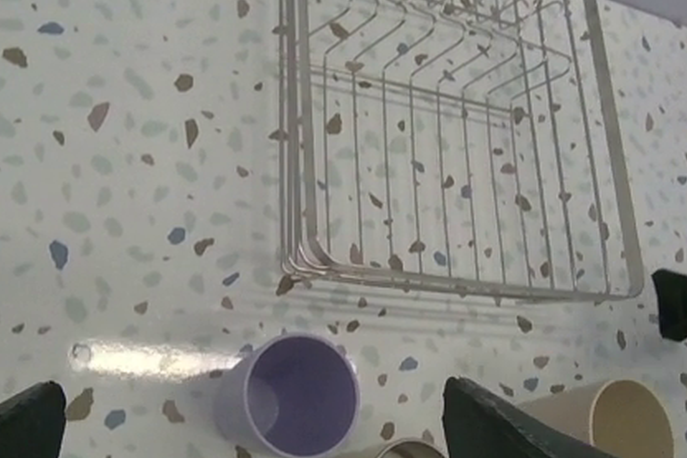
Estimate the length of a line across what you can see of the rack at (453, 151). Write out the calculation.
Physical size ≈ 29.8 cm
Edge pixels: (284, 90), (610, 86)
Size in the image = √((610 − 284)² + (90 − 86)²) = 326 px
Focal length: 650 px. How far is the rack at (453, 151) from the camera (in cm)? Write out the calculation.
Distance from the camera = focal length × physical size / size in the image = 650 × 29.8 / 326 = 59.4 cm
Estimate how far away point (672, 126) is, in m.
0.789
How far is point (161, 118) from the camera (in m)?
0.520
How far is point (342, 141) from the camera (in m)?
0.586
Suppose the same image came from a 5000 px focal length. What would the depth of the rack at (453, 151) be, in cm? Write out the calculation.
Distance from the camera = focal length × physical size / size in the image = 5000 × 29.8 / 326 = 457.1 cm
